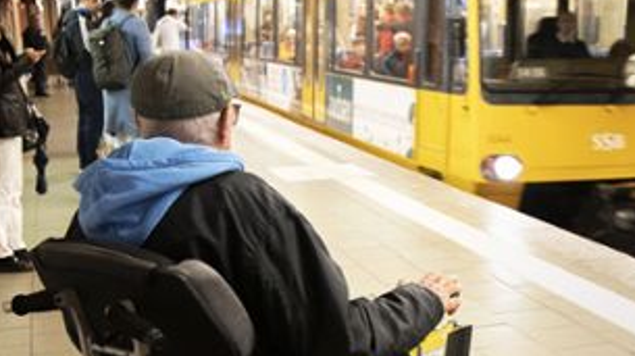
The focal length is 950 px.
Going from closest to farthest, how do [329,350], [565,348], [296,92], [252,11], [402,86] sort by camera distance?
[329,350] < [565,348] < [402,86] < [296,92] < [252,11]

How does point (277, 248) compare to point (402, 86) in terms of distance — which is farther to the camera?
point (402, 86)

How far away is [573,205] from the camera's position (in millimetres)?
8000

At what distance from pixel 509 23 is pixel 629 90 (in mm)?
1160

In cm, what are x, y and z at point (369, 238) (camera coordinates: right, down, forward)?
(38, 44, 685)

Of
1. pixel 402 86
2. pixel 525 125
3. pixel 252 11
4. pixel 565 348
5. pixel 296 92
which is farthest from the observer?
pixel 252 11

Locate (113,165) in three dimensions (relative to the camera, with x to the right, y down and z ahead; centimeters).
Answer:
(-43, -2, 213)

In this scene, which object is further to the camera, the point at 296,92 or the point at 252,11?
the point at 252,11

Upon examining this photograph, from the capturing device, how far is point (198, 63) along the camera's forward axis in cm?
232

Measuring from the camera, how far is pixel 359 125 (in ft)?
34.8

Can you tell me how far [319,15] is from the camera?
1186cm

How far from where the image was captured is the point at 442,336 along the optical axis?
236cm

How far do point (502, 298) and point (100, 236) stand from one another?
3.70m

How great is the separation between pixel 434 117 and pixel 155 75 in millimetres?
6080

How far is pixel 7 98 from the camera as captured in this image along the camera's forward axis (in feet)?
20.1

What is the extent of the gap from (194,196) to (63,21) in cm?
828

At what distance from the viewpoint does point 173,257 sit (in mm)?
2057

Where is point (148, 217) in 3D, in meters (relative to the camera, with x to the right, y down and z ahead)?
(-0.35, 0.09, 2.07)

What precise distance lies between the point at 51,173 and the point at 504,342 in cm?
736

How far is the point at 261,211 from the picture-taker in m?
2.07

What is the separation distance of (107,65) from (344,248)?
2.85 metres

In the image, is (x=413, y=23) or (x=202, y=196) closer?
(x=202, y=196)

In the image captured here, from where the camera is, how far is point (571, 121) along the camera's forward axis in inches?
294
